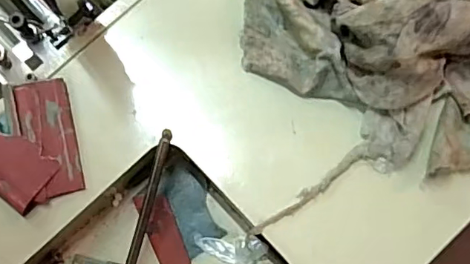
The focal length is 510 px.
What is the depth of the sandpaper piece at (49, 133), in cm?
40.4
